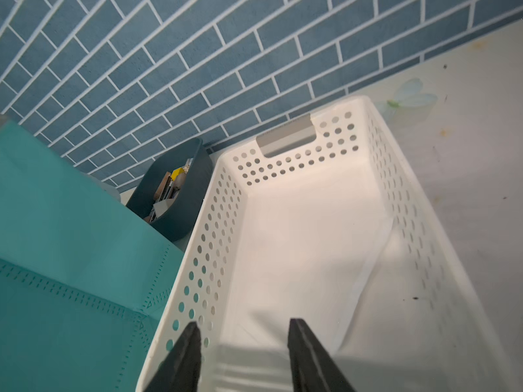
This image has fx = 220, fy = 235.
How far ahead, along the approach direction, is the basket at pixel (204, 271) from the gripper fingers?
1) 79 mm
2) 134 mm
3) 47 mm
2) 134 mm
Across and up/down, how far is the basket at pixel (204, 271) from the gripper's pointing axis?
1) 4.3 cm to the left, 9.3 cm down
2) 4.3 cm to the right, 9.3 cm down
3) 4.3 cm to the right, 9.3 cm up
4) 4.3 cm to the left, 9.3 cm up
1) 4.3 cm to the left, 9.3 cm down
